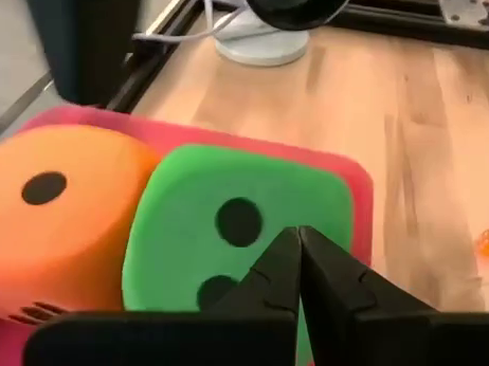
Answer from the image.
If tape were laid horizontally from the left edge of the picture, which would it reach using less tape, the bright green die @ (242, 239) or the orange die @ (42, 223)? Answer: the orange die
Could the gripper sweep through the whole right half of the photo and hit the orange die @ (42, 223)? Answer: no
